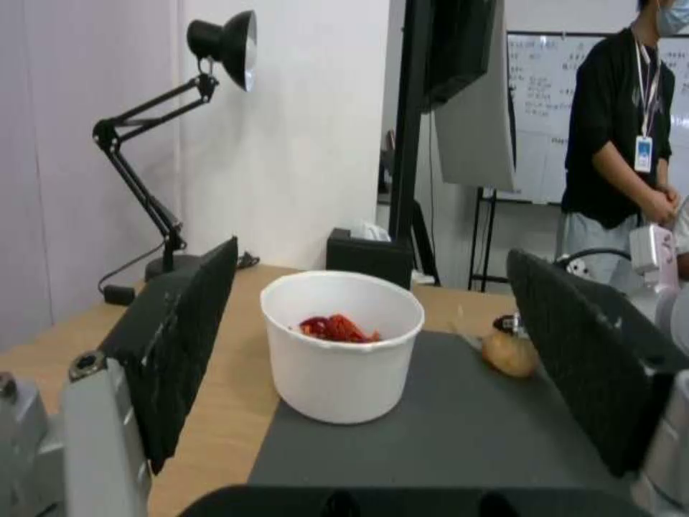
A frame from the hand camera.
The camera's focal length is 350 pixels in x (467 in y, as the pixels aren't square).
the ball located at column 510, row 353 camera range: 53.5 cm.
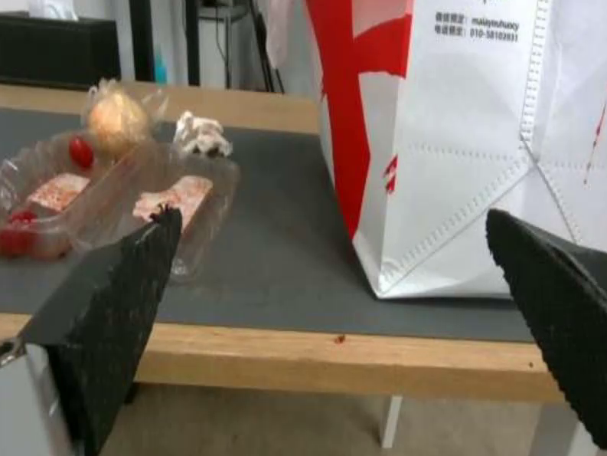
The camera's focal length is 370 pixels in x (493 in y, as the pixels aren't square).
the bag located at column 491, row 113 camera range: 25.9 cm.
